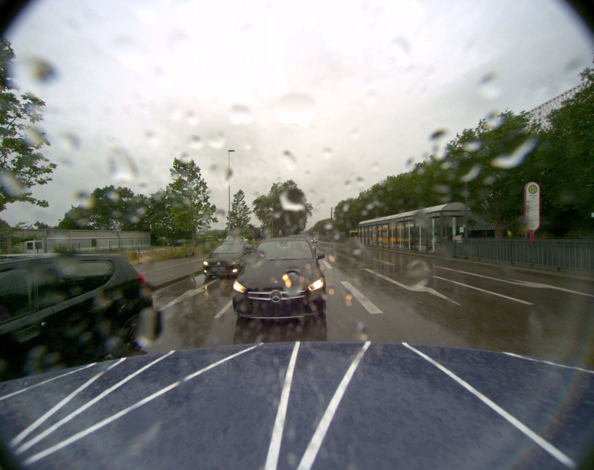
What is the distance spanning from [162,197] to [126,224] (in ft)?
40.9

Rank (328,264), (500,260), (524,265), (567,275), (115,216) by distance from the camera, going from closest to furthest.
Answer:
(567,275)
(524,265)
(500,260)
(328,264)
(115,216)

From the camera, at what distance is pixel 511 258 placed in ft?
26.7

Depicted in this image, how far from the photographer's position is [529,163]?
27.3 metres

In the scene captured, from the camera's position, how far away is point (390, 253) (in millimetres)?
16865

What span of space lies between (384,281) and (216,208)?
57.7 feet

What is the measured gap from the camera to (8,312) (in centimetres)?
184

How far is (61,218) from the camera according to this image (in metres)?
56.9

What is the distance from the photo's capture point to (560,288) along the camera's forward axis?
5867mm

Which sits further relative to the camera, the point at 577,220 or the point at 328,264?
the point at 577,220

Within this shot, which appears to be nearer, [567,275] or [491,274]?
[567,275]

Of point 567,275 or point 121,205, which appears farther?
point 121,205

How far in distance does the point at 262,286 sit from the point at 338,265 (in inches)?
325

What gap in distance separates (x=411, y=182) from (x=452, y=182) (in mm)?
10176

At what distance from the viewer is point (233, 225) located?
2971 cm

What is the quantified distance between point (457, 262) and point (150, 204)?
7404cm

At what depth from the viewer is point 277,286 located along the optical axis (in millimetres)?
3561

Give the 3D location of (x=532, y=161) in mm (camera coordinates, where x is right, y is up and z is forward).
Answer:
(29253, 9441, 26026)

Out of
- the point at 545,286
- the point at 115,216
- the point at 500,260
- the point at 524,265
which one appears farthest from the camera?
the point at 115,216

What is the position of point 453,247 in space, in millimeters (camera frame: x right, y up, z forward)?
(8364, -551, 11243)

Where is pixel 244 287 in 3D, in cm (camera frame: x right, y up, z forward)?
(-93, -86, 360)

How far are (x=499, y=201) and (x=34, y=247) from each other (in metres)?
72.1

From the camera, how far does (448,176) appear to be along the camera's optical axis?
3504cm
